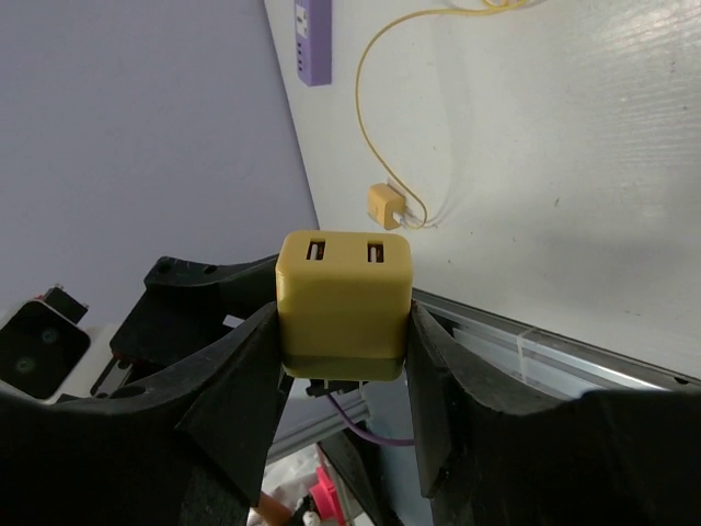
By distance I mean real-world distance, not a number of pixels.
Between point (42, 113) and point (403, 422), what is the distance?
74.0 cm

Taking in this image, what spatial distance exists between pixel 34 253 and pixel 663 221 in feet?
2.573

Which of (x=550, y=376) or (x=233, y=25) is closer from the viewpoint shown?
(x=550, y=376)

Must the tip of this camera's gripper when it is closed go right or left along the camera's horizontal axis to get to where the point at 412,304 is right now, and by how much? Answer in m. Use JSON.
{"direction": "right", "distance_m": 0.022}

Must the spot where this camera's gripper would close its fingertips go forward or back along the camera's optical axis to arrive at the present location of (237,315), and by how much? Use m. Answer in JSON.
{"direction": "forward", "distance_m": 0.099}

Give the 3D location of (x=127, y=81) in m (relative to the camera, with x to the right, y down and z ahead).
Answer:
(-0.369, -0.284, 0.678)

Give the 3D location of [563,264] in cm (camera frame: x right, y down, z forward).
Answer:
(15.3, 0.3, 32.2)

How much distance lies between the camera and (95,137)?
0.668m

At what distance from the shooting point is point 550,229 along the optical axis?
0.325m

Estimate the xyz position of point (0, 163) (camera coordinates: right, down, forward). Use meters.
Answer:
(-0.525, -0.141, 0.623)

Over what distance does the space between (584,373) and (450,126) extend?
238 mm

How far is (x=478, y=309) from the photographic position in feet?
1.461

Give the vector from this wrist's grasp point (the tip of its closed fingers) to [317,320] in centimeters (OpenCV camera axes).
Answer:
(-0.7, 0.0, -1.9)

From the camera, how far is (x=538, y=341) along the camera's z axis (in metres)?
0.371

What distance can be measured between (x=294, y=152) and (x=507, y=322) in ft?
1.753

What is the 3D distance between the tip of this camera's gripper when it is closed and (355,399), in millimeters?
773

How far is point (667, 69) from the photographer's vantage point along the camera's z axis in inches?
8.79

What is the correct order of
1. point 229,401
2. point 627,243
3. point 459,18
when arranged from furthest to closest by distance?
point 459,18, point 627,243, point 229,401

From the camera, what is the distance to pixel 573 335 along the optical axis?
0.335 m

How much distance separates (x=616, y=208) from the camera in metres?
0.272

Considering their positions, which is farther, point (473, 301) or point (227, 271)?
point (473, 301)

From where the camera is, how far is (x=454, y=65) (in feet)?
1.199

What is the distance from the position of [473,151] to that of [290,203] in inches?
19.17

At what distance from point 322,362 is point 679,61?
0.770ft

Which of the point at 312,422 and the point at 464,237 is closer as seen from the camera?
the point at 464,237

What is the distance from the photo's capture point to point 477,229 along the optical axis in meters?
0.403

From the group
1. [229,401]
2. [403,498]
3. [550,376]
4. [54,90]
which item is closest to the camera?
[229,401]
